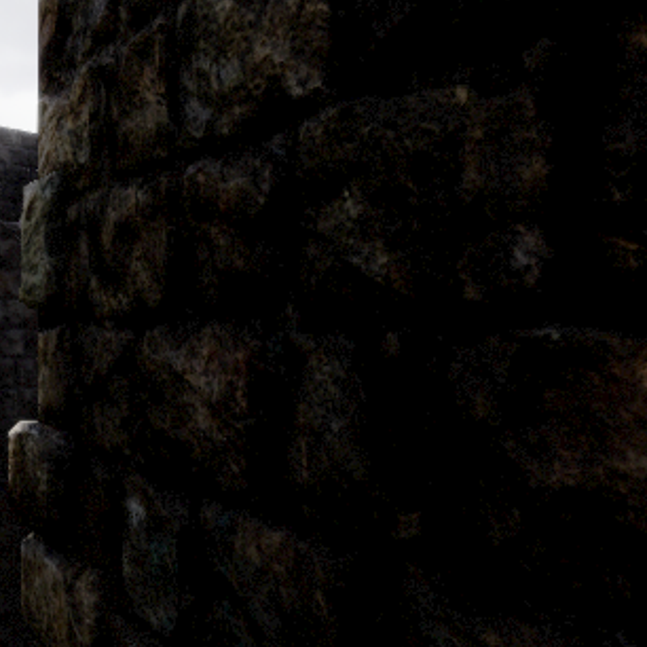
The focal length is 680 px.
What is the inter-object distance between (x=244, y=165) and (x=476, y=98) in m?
0.58

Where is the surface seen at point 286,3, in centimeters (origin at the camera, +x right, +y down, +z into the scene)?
(-8, -65, 139)

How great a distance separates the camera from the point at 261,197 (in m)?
1.44

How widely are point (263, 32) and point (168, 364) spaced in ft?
2.67

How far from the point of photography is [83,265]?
208 centimetres

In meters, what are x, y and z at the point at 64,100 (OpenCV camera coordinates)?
(-0.88, -0.75, 2.20)

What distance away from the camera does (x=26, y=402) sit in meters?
9.13

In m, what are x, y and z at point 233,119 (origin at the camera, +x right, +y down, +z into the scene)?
(-0.21, -0.46, 1.51)

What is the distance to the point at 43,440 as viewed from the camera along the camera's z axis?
2.13 metres

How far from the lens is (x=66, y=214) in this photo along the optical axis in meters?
2.18

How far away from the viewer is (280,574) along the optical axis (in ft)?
4.54

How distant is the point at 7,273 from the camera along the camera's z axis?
353 inches

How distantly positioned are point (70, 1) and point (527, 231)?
6.11 feet

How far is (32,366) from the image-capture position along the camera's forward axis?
9.22 m

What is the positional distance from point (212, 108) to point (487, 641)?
48.2 inches

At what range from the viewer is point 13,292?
29.6ft
